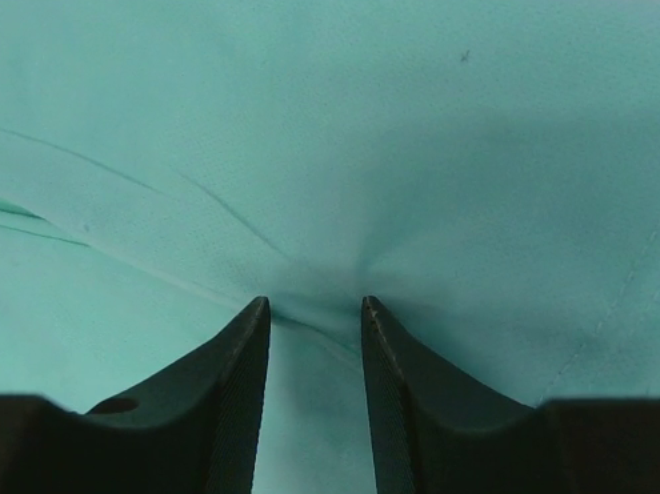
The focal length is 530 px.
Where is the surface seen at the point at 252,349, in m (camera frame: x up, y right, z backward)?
(-0.021, -0.016, -0.109)

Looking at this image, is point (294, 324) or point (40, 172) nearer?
point (294, 324)

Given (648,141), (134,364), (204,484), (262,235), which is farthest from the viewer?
(134,364)

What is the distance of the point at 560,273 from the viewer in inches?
5.15

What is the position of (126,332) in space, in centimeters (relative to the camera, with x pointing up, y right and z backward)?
(-2.9, -7.0, -17.9)

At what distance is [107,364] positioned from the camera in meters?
0.183

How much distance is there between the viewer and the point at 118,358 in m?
0.182

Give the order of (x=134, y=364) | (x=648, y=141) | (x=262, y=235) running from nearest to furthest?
(x=648, y=141) < (x=262, y=235) < (x=134, y=364)

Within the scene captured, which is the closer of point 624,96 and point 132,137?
point 624,96

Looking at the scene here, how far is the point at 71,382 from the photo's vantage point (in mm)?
190

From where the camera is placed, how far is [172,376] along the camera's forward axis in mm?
88

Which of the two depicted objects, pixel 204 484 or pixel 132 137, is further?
pixel 132 137

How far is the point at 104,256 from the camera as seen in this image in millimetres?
177

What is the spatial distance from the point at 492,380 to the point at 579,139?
0.067m

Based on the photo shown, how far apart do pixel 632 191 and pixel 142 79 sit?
0.478ft

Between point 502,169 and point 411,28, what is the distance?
0.147 feet

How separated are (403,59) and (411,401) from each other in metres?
0.097

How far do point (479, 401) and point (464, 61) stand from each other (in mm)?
93

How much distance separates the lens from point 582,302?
0.427 ft

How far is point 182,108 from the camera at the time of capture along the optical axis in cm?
16.3

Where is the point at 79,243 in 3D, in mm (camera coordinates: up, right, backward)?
(1, -88, -182)

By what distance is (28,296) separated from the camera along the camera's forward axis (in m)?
0.191

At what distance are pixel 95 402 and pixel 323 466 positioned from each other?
0.088m
